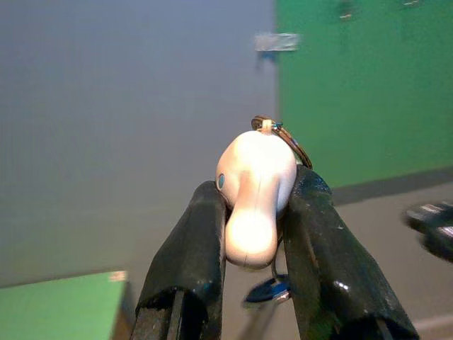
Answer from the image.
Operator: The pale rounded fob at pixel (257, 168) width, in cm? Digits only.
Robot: 2.0
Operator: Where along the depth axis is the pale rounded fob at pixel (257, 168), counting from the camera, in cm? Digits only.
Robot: 7.9
